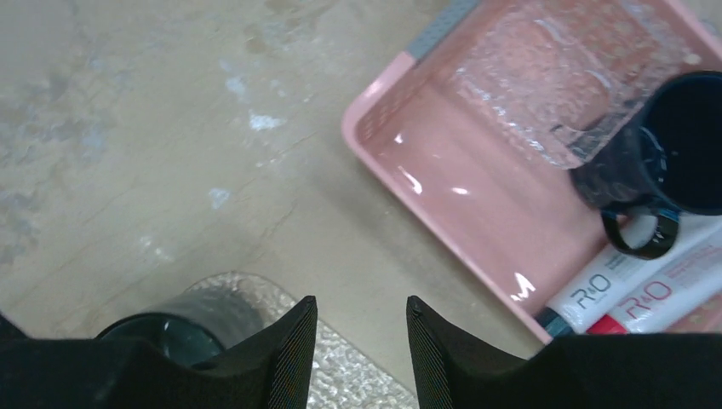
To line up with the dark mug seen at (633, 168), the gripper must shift right.
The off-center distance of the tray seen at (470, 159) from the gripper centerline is 88 mm to the right.
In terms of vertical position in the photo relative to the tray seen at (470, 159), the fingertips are further down.
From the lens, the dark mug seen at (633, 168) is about 228 mm away.
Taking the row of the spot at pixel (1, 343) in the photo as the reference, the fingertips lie above it.
